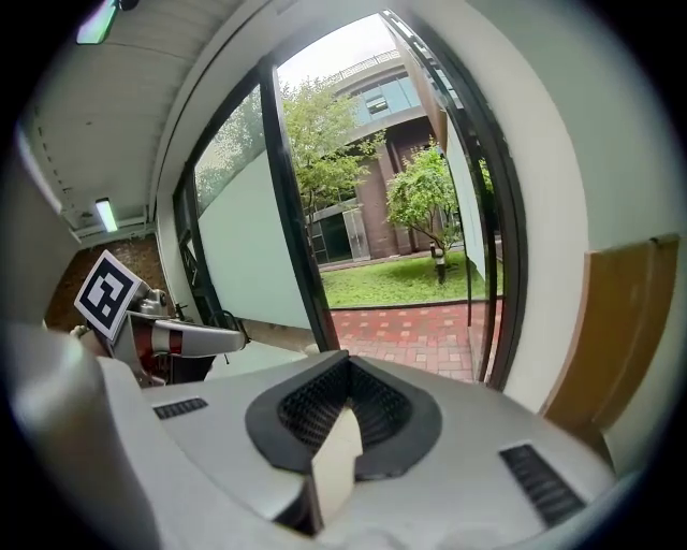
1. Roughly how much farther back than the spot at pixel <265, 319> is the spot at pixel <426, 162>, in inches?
60.5
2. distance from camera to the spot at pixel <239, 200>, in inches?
37.5
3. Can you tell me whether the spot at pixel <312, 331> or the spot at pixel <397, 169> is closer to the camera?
spot at pixel <312, 331>
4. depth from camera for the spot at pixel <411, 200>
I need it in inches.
117.7
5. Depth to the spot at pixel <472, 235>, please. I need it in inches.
29.9
